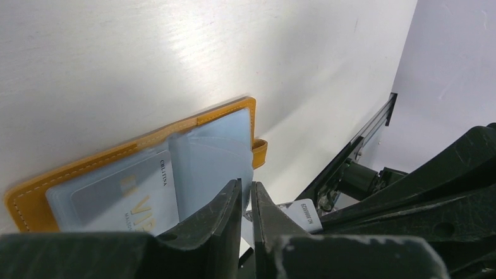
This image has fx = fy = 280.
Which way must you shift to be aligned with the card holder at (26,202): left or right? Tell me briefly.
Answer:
To center on the card holder at (26,202), the arm must translate left.
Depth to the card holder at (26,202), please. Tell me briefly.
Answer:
The camera sees the card holder at (26,202) at a depth of 0.115 meters.
